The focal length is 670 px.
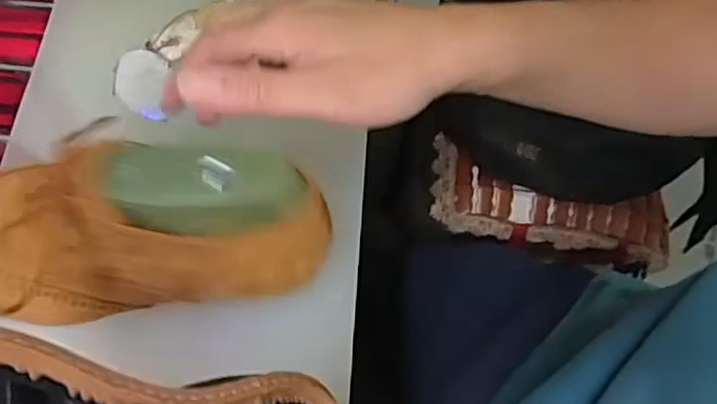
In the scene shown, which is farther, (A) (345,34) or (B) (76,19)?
(B) (76,19)

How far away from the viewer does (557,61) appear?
0.353m

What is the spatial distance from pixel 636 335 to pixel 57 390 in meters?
0.273

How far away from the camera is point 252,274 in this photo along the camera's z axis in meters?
0.343

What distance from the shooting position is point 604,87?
382 millimetres

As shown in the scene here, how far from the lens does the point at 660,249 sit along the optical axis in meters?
0.708

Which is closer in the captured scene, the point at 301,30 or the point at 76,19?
the point at 301,30

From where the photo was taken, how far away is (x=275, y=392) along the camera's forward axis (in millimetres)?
288

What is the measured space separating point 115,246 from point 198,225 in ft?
0.155

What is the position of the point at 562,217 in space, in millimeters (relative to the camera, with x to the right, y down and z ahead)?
(199, 15, 693)

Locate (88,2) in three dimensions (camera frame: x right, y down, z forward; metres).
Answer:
(-0.200, -0.148, 0.476)

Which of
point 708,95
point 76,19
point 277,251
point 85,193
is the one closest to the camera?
point 85,193

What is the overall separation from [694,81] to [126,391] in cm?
33.8

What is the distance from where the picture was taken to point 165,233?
0.323 metres

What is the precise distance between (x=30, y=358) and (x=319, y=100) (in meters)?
0.171

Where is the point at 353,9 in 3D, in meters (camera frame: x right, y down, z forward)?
(-0.003, -0.096, 0.334)

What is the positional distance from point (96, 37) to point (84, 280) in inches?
8.46

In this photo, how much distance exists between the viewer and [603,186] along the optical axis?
2.094ft

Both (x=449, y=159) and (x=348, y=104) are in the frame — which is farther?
(x=449, y=159)

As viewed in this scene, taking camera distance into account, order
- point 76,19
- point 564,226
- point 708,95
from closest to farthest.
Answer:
point 708,95 < point 76,19 < point 564,226

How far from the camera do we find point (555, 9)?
0.361m

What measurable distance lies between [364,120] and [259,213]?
0.222 ft

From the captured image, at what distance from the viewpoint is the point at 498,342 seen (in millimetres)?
550
